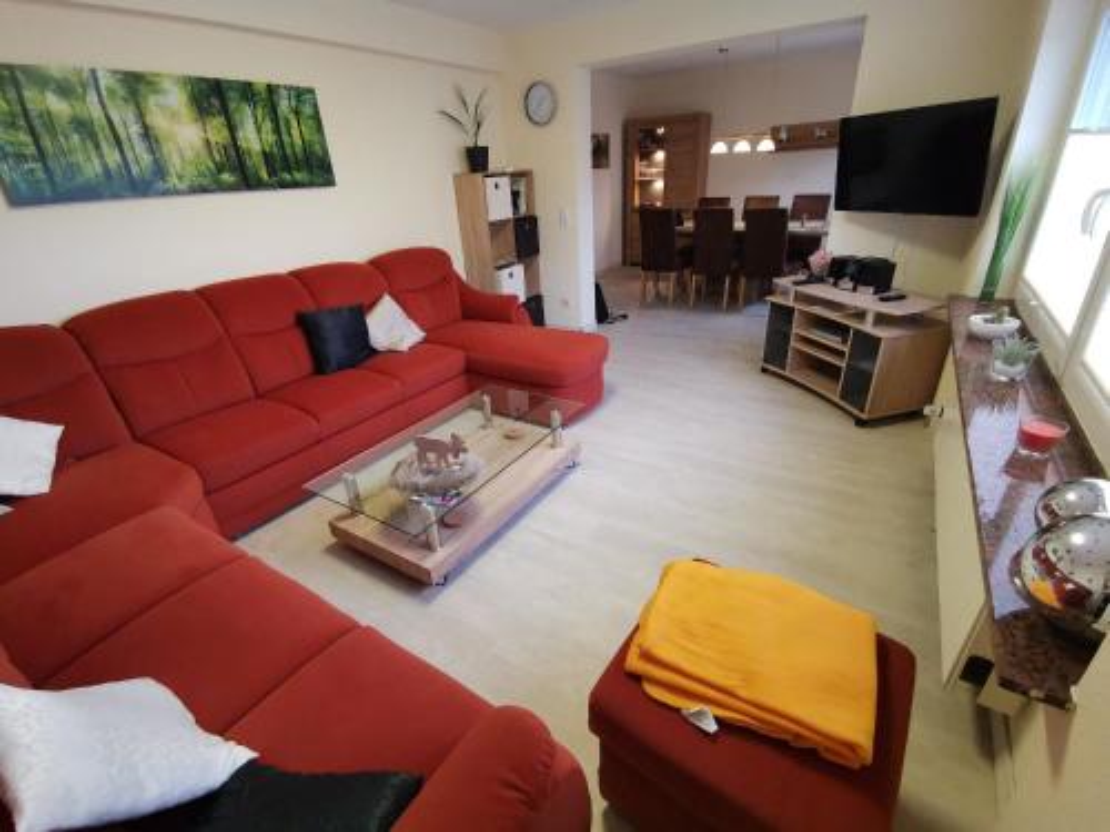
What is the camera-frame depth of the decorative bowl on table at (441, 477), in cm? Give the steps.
Opposite edges: (390, 475), (479, 473)
Actual size across the view ≈ 33.9 cm
Size in pixels = √((479 - 390)² + (475 - 473)²) = 89 px
Focal length ≈ 520 px
Depth = focal length · actual size / size in pixels = 520 · 33.9 / 89 = 198.1 cm
